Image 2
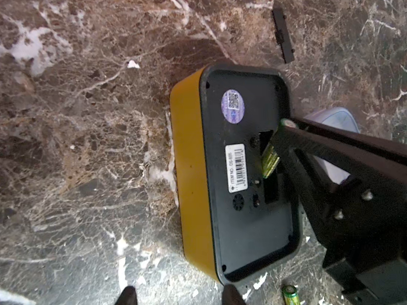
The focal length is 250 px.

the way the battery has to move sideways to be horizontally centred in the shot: left.
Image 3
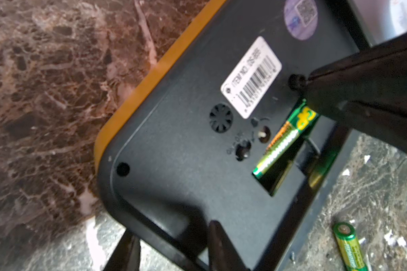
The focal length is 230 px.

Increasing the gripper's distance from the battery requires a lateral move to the left.
